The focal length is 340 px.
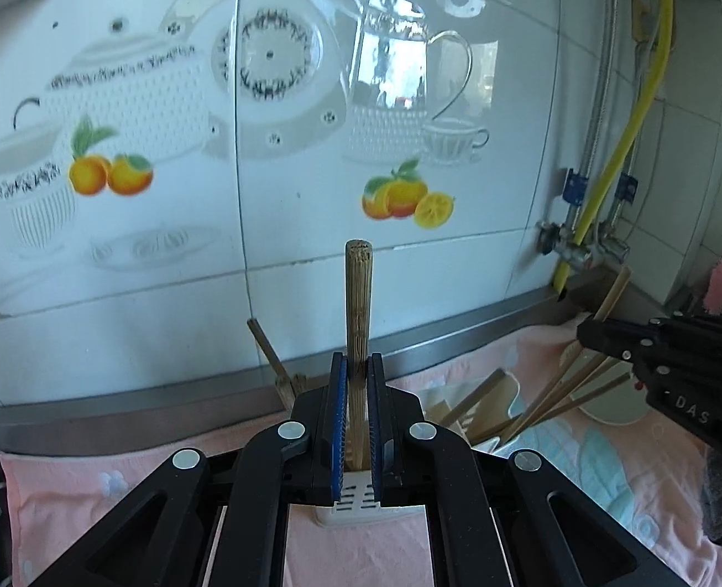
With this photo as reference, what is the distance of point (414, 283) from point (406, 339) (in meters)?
0.067

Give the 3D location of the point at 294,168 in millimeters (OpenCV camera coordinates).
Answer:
(-48, -91, 234)

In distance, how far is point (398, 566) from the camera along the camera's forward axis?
0.254 meters

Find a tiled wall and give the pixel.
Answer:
[299, 252]

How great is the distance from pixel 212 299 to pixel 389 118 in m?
0.204

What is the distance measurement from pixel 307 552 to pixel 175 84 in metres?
0.406

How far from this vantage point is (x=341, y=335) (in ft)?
1.141

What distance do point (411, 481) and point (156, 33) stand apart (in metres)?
0.256

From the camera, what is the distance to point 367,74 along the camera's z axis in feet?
0.702

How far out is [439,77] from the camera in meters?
0.236

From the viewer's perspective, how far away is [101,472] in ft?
0.846

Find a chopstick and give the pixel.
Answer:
(357, 307)

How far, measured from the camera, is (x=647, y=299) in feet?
1.559

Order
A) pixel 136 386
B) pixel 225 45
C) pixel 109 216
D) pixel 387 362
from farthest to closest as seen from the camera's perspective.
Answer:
pixel 387 362 > pixel 136 386 > pixel 109 216 > pixel 225 45

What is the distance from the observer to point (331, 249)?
28.7cm

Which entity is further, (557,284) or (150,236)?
(557,284)

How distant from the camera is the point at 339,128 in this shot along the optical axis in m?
0.230

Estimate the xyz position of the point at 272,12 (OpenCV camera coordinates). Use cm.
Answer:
(-5.8, -18.3, 16.1)

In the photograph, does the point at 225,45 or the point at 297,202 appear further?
the point at 297,202
